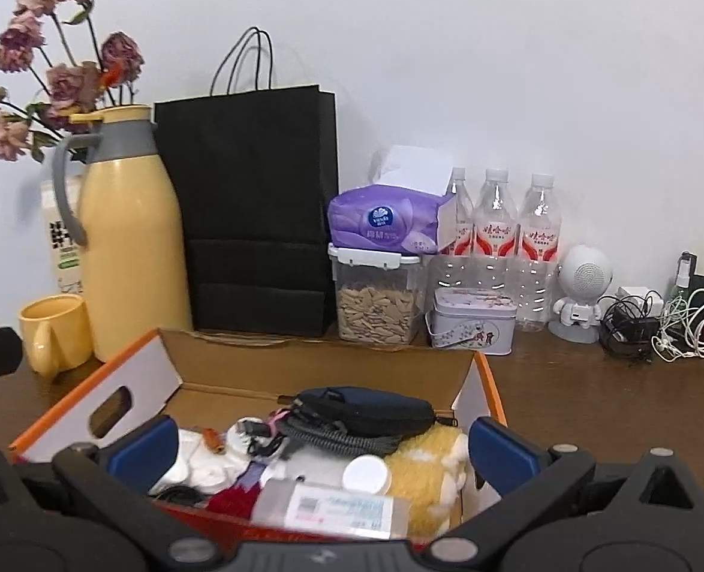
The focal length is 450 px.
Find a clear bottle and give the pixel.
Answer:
(331, 509)

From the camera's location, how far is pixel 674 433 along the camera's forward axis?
362 mm

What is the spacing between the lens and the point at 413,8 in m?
0.552

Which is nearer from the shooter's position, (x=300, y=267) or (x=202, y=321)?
(x=300, y=267)

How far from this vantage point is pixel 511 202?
59.2cm

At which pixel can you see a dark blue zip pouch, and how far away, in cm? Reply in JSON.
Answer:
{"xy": [366, 411], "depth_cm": 29.3}

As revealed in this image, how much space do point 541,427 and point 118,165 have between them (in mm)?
532

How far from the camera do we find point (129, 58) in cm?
44.2

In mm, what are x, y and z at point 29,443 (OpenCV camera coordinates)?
(-227, 108, 240)

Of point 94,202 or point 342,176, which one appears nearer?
point 94,202

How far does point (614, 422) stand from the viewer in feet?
1.291

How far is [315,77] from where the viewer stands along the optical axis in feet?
1.988

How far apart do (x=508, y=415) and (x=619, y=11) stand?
2.008 ft

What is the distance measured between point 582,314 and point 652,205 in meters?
0.214

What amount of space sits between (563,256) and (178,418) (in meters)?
0.561

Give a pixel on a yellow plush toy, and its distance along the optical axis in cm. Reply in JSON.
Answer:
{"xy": [433, 471], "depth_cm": 25.8}

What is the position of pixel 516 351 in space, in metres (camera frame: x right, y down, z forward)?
(0.219, 0.084, 0.559)

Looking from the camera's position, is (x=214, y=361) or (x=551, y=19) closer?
(x=214, y=361)

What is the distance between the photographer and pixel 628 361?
523 mm

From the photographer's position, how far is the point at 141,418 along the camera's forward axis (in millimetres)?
371
